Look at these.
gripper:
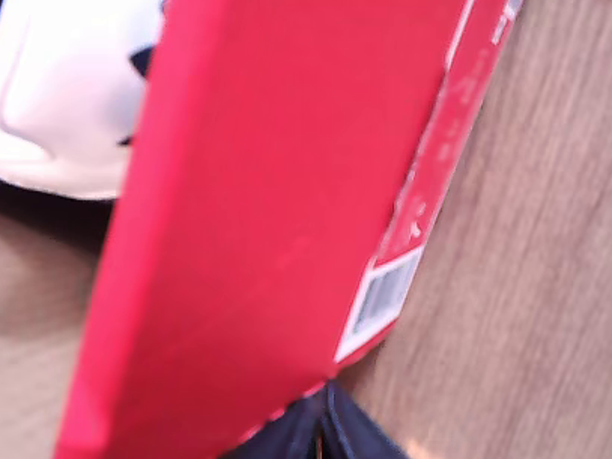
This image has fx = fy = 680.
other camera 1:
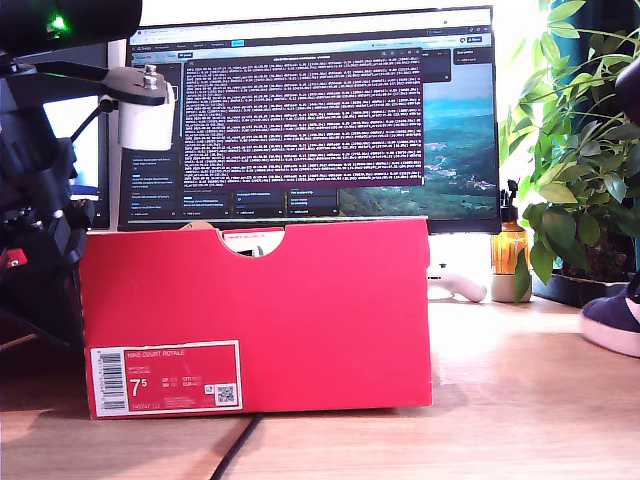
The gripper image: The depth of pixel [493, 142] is 16.5 cm.
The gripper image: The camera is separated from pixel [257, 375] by 9.9 cm.
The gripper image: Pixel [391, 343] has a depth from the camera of 18.0 cm.
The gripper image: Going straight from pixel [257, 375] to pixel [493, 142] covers 9.5 cm.
